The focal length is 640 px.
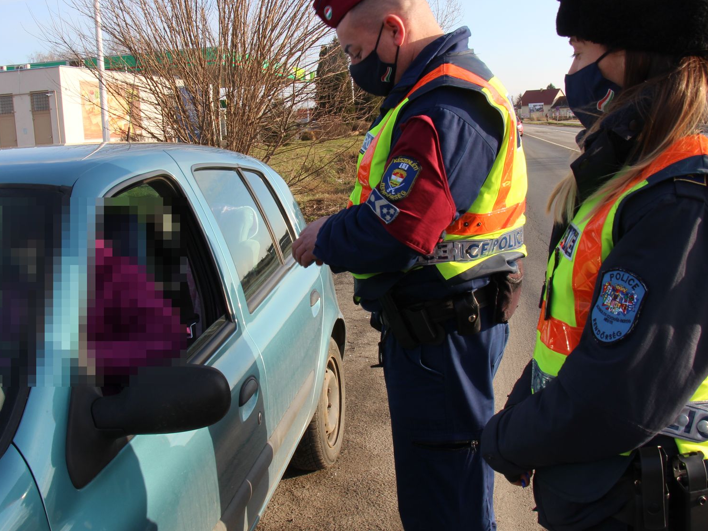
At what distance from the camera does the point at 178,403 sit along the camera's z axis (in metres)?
1.36

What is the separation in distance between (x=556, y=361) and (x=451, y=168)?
2.28ft

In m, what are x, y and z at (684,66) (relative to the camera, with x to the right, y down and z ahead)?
(0.65, -0.40, 1.33)

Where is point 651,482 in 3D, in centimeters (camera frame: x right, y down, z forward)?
(58, 42, 130)

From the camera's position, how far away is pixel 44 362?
1.38 metres

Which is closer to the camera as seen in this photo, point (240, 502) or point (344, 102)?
point (240, 502)

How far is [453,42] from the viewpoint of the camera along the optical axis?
86.8 inches

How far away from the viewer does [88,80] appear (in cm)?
1010

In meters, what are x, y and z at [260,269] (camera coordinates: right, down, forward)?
(-0.38, 0.01, 2.60)

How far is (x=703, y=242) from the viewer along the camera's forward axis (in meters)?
1.15

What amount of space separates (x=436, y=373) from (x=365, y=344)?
3143mm

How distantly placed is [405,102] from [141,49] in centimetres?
742

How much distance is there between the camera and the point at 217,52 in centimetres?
848

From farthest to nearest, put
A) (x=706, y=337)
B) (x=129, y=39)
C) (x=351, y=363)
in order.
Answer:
(x=129, y=39) > (x=351, y=363) > (x=706, y=337)

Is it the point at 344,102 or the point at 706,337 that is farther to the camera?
the point at 344,102

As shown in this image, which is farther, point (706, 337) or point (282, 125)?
point (282, 125)

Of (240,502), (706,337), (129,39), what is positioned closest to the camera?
(706,337)

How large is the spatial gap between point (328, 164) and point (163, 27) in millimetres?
3092

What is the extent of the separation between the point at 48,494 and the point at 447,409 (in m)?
1.29

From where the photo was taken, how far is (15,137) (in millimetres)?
39051

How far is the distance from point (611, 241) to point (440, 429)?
1072 millimetres

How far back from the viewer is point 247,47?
337 inches

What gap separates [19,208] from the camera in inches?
63.7
